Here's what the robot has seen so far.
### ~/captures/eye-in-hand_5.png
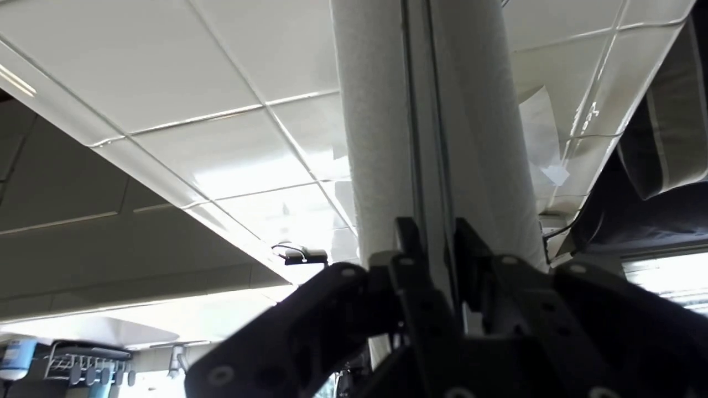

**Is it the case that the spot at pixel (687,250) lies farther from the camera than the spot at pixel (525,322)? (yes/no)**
yes

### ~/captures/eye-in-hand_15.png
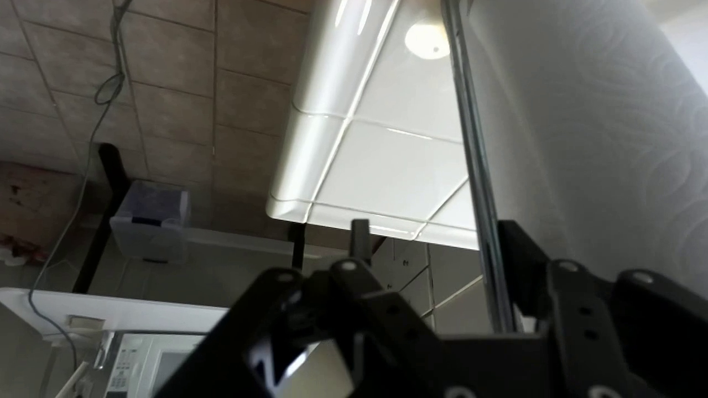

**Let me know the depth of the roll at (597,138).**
Approximately 157 millimeters.

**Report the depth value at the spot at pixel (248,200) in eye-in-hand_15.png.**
It's about 2095 millimeters away.

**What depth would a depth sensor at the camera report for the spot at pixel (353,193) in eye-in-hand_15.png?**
Depth: 480 millimeters.

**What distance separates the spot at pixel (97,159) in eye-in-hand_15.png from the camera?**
Roughly 1832 millimeters from the viewpoint.

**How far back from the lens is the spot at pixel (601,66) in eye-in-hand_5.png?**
Looks like 362 millimeters.

